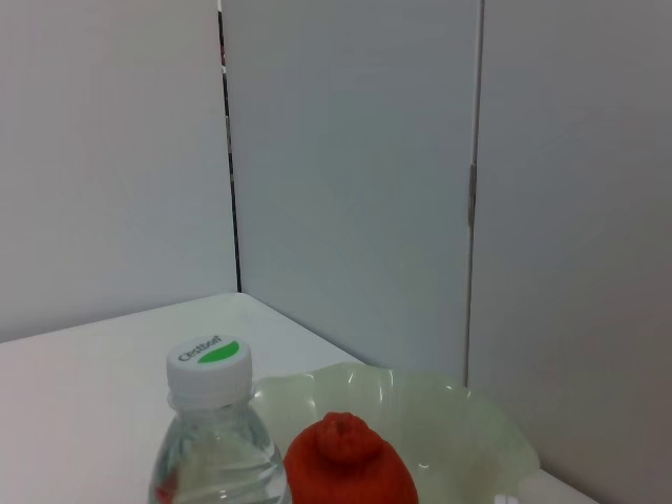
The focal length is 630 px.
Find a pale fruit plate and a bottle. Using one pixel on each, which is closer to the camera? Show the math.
Pale fruit plate: at (465, 452), depth ≈ 43.7 cm
Bottle: at (217, 457), depth ≈ 24.0 cm
Comparison: 24.0 < 43.7
Closer to the camera: bottle
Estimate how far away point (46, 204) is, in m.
0.69
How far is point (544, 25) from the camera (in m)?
0.40
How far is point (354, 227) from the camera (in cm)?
60.8
